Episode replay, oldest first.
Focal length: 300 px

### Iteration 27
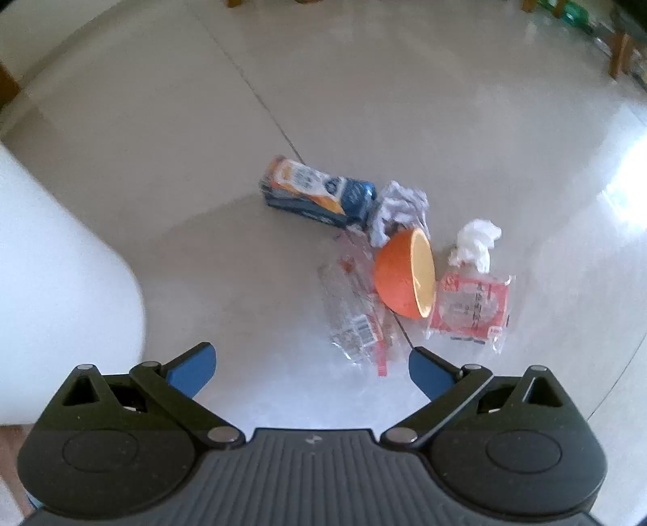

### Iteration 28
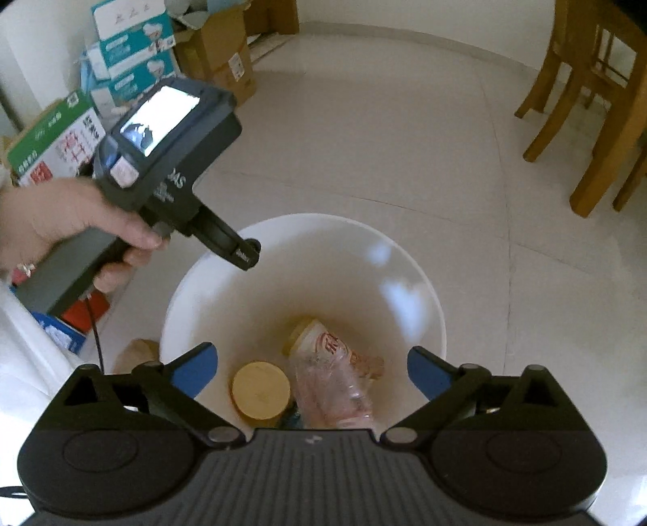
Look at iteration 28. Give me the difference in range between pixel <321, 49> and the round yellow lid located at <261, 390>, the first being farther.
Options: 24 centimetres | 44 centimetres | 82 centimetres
82 centimetres

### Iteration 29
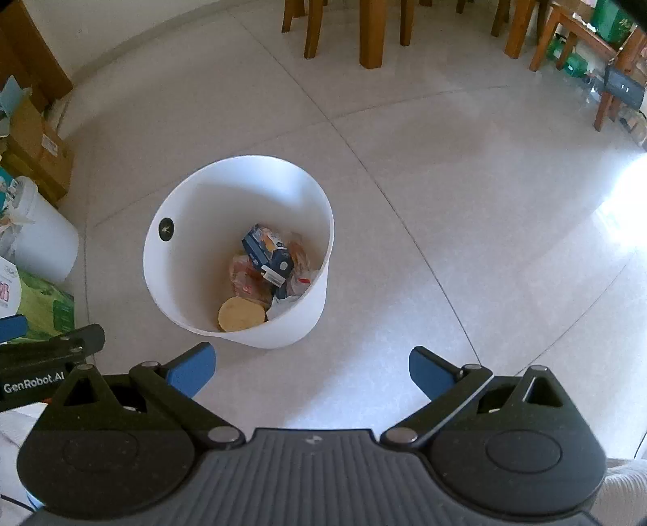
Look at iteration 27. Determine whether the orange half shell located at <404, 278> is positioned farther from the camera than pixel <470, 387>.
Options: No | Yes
Yes
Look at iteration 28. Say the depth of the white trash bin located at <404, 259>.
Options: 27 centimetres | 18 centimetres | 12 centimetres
27 centimetres
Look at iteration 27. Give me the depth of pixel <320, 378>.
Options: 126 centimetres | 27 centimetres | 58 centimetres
27 centimetres
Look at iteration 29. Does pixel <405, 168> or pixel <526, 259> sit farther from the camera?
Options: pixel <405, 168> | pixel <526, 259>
pixel <405, 168>
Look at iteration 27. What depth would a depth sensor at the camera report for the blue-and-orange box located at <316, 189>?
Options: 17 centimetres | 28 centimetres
28 centimetres
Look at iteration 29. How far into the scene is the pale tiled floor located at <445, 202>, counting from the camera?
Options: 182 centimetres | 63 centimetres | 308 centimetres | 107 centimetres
63 centimetres
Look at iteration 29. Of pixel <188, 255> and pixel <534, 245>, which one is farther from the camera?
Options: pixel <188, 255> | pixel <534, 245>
pixel <534, 245>
